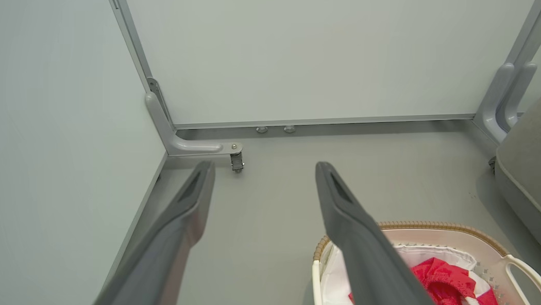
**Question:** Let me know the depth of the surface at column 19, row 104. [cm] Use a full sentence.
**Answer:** The depth of the surface at column 19, row 104 is 27.2 cm.

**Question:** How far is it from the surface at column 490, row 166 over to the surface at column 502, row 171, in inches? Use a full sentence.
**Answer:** The surface at column 490, row 166 and the surface at column 502, row 171 sit about 7.1 in from each other.

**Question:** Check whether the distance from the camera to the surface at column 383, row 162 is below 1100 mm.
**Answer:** yep

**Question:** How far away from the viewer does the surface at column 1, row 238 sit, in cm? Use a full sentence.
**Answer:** The estimated depth of the surface at column 1, row 238 from the camera is 24.7 cm.

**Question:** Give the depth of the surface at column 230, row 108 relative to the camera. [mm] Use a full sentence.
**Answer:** The range from the camera to the surface at column 230, row 108 is 734 mm.

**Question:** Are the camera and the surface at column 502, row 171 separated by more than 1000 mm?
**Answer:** nope

